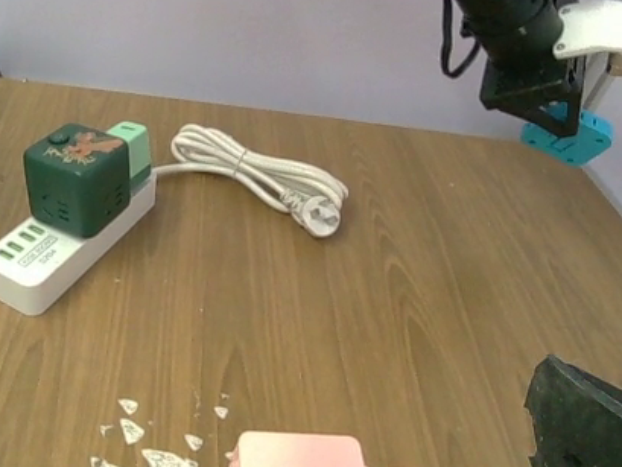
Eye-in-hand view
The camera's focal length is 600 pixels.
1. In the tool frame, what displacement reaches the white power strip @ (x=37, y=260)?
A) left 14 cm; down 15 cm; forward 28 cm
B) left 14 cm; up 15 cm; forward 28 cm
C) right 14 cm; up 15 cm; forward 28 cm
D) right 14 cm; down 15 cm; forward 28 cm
A
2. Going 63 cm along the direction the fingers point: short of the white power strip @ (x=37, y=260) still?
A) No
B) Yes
A
